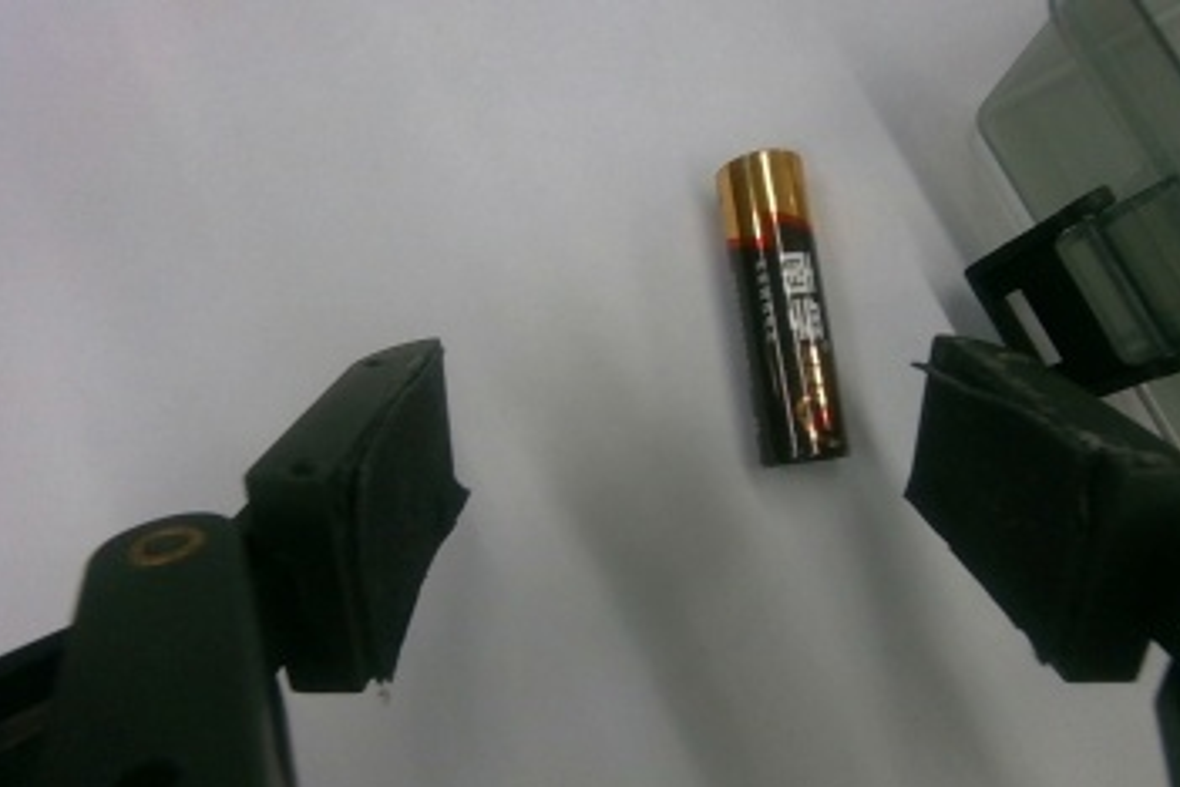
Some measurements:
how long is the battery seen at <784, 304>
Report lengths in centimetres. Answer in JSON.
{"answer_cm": 5.0}

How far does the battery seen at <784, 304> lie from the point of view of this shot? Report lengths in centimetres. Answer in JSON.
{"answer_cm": 11.2}

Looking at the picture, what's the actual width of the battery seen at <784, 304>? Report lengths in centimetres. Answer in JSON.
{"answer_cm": 1.2}

